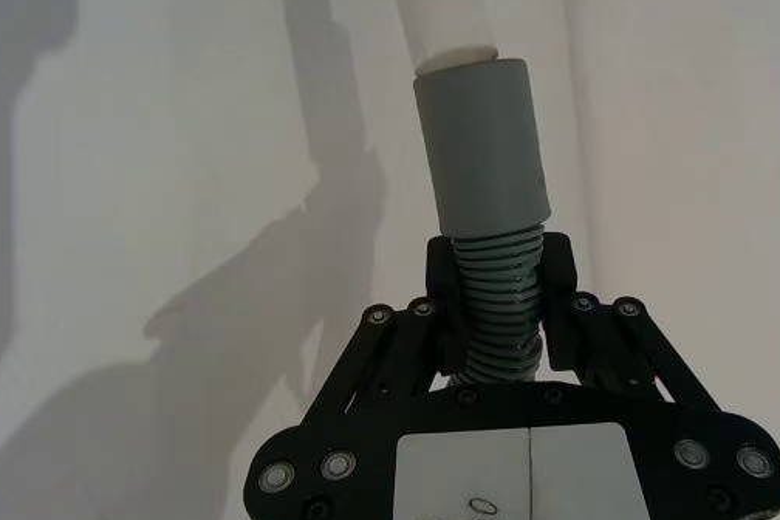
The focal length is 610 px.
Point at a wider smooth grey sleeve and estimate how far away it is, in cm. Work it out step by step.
Pixel: (477, 107)
Opposite edges: (469, 66), (496, 234)
Apparent size = sqrt((496 - 469)**2 + (234 - 66)**2) = 170 px
True size ~ 4.2 cm
Distance from the camera = focal length * true size / apparent size = 610 * 4.2 / 170 = 15.1 cm
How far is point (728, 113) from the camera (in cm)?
41.7
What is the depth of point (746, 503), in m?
0.094
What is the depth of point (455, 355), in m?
0.154
